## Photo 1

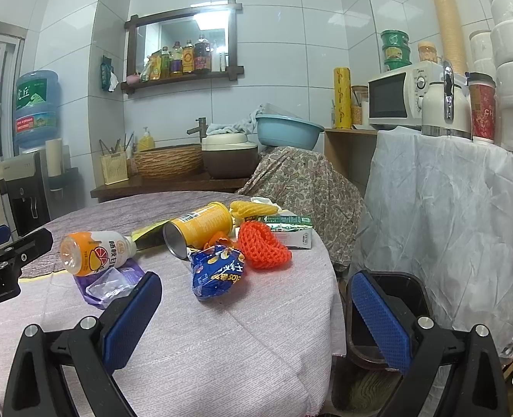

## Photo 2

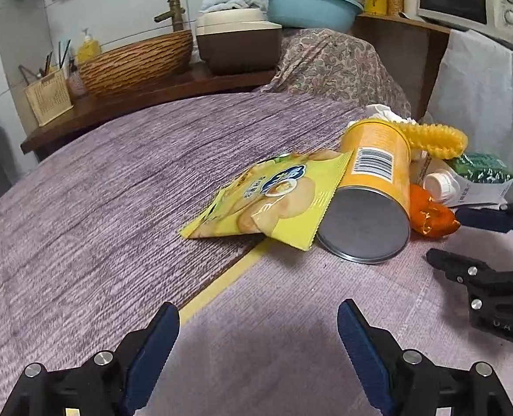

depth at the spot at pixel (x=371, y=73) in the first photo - 103.0cm
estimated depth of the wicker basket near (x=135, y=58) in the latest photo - 58.4cm
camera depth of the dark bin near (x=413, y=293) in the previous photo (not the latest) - 49.4cm
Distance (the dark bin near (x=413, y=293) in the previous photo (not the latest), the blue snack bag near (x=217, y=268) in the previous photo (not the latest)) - 53.3cm
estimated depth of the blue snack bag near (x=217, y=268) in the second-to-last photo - 27.1cm
